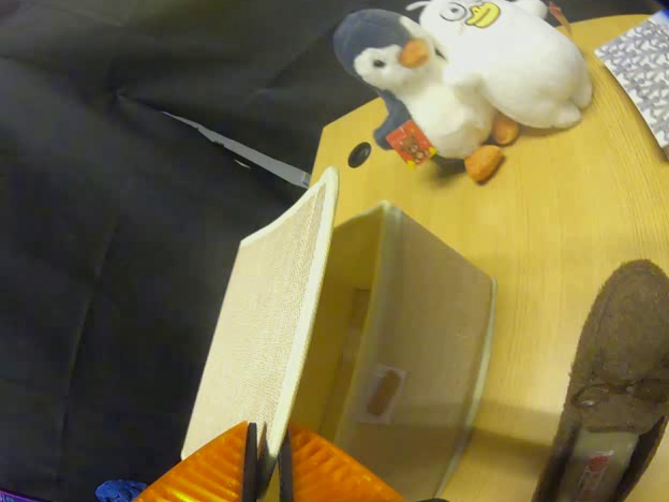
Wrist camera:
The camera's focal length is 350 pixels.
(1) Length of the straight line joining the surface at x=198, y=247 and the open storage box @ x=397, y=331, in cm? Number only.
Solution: 84
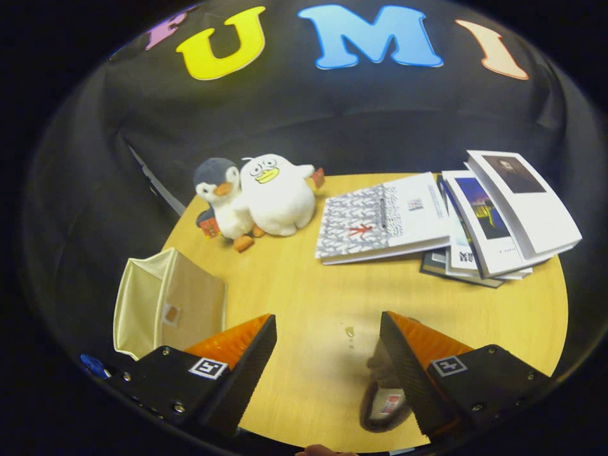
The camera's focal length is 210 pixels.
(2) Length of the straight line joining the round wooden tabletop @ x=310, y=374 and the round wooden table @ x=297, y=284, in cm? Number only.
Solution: 20
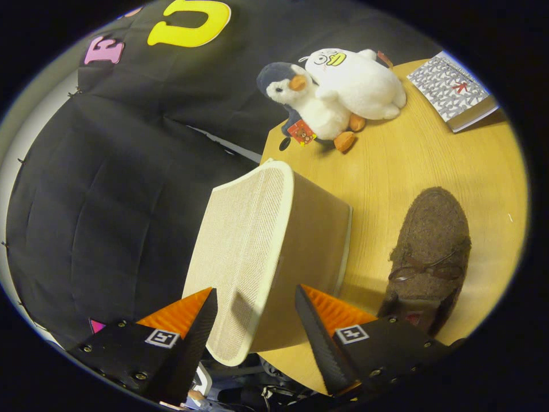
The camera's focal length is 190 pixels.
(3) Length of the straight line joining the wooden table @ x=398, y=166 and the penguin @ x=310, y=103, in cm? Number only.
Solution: 20
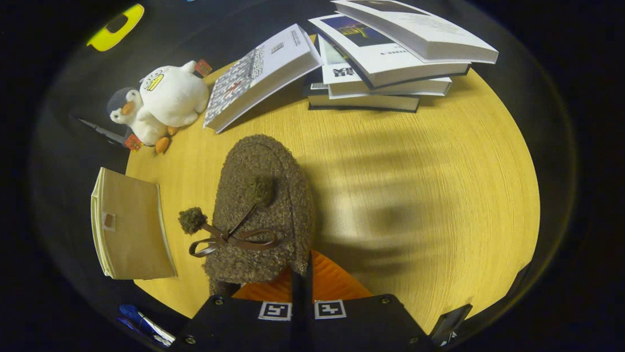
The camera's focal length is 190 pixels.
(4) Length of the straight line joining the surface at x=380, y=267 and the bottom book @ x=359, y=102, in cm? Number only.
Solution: 26
